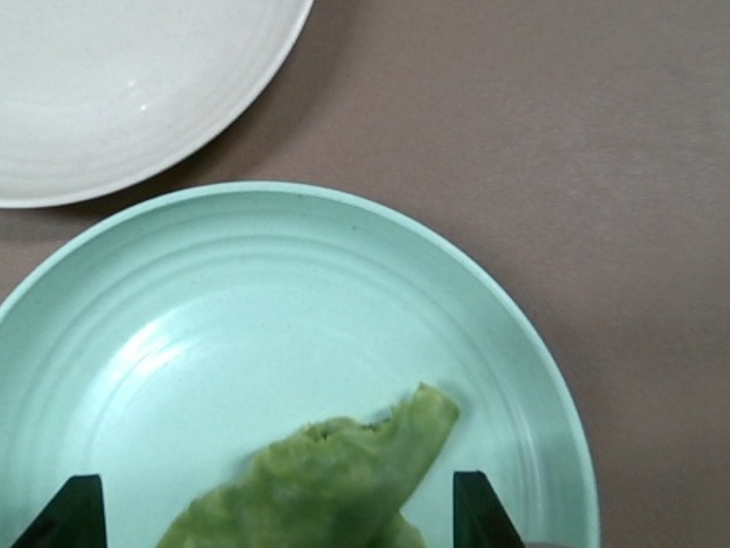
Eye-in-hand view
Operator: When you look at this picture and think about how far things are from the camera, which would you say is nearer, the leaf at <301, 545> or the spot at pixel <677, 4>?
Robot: the leaf at <301, 545>
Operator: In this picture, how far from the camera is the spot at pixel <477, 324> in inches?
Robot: 7.5 inches
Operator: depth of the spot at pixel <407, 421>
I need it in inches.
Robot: 7.4 inches
